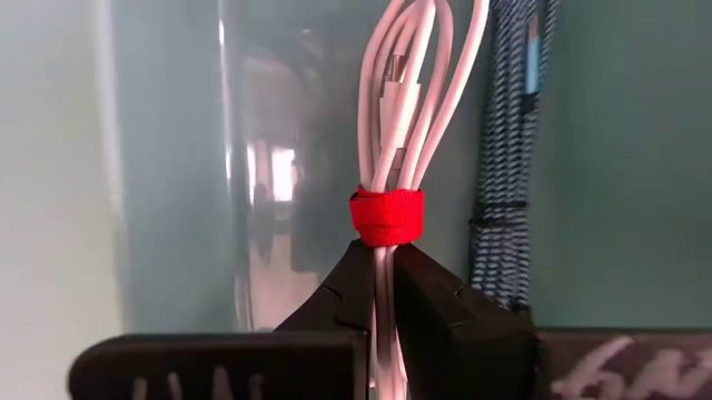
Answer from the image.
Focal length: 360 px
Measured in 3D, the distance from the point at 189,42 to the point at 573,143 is 121 millimeters.
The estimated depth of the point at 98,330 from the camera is 117 millimeters.
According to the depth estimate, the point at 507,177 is 118 millimeters from the camera.
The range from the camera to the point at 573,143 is 112 millimeters.
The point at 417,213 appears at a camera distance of 95 millimeters.
